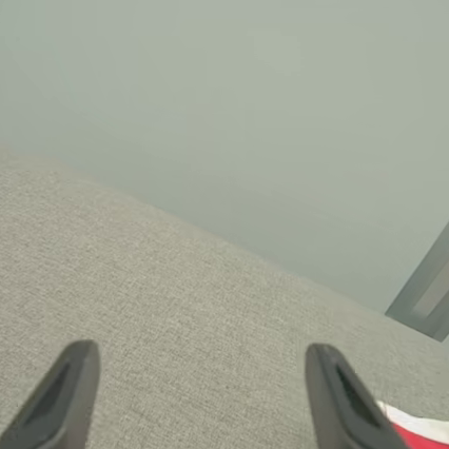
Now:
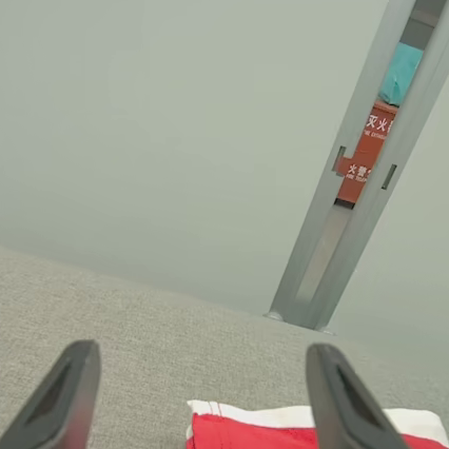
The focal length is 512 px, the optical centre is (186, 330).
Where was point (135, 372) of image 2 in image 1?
[284, 353]
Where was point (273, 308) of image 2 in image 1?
[389, 314]
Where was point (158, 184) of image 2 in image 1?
[300, 168]
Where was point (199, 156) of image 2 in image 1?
[350, 145]
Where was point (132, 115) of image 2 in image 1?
[290, 93]
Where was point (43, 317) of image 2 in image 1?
[198, 282]
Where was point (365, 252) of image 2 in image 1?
out of view
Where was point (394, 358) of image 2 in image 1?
out of view
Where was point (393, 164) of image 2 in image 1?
out of view
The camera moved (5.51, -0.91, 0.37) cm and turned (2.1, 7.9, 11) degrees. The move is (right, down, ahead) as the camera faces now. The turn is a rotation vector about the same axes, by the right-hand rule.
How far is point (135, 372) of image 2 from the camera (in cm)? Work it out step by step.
In image 1: (284, 353)
Lens distortion: small
Corrected for the turn = (284, 353) rotated by (-2.1, -7.9, -11) degrees = (217, 359)
Shift in x = 217 − 135 = 82 px
Pixels from centre = 217 − 186 = 31 px
Depth = (focal length × move right − pixels from centre × move ahead) ÷ shift = (512 × 5.51 − 31 × 0.37) ÷ 82 = (2821.12 − 11.47) ÷ 82 = 2809.65 ÷ 82 = 34.3 cm
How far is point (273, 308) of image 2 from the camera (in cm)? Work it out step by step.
In image 1: (389, 314)
Lens distortion: small
Corrected for the turn = (389, 314) rotated by (-2.1, -7.9, -11) degrees = (307, 303)
Shift in x = 307 − 273 = 34 px
Pixels from centre = 307 − 186 = 121 px
Depth = (focal length × move right − pixels from centre × move ahead) ÷ shift = (512 × 5.51 − 121 × 0.37) ÷ 34 = (2821.12 − 44.77) ÷ 34 = 2776.35 ÷ 34 = 81.7 cm
